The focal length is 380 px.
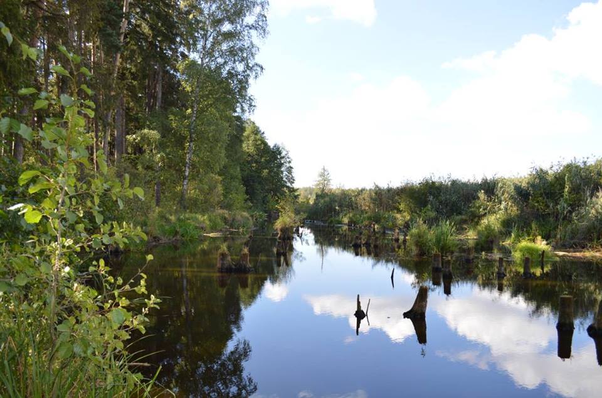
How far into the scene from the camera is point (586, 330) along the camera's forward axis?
8.13m

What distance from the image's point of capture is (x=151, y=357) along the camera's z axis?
6.48m

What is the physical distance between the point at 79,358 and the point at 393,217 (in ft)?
105

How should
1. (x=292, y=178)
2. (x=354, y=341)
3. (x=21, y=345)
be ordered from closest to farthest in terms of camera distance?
(x=21, y=345) → (x=354, y=341) → (x=292, y=178)

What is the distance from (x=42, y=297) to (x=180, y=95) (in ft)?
86.4

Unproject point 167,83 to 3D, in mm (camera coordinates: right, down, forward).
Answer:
(-10537, -9131, 29703)

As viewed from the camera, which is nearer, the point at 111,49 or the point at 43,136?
the point at 43,136

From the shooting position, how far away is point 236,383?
5820mm

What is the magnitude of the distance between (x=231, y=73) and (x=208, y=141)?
16.0 ft

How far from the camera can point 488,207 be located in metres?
25.7

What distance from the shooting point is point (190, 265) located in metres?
14.3

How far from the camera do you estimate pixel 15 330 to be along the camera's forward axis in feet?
9.32

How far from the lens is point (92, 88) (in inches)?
538

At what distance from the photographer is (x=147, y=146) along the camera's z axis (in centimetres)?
2627

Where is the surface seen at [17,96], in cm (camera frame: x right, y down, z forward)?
(-599, -216, 798)

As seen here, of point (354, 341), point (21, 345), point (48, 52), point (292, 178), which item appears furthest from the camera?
point (292, 178)

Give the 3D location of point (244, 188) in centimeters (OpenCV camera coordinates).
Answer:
(-629, -118, 4184)

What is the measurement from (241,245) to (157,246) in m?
4.52

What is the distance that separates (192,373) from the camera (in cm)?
591

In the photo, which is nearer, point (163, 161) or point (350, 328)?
point (350, 328)

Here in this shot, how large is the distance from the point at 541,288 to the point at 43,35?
16849 mm

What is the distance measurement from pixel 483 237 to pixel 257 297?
49.7 feet

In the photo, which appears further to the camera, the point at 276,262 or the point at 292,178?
the point at 292,178
